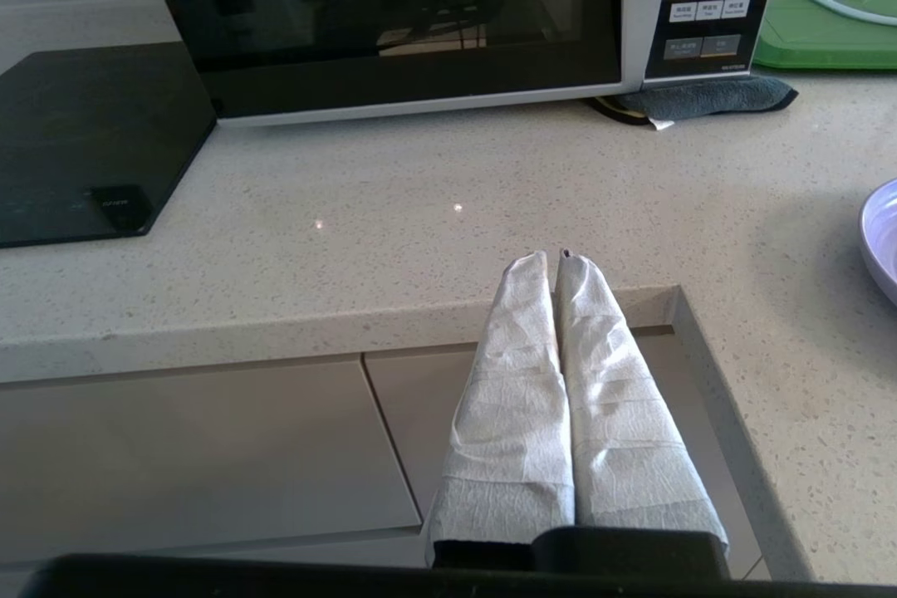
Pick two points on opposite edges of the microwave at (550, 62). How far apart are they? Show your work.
Real size ≈ 48.1 cm
Edge pixels: (193, 62), (750, 62)
Size in pixels = 750 − 193 = 557 px
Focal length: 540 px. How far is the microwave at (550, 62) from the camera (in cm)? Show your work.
Distance = focal length × real size ÷ size in pixels = 540 × 48.1 ÷ 557 = 46.6 cm
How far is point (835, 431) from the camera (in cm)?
26.8
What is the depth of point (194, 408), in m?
0.418
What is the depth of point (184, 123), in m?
0.544
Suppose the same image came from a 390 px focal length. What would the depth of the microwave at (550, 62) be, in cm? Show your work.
Distance = focal length × real size ÷ size in pixels = 390 × 48.1 ÷ 557 = 33.7 cm
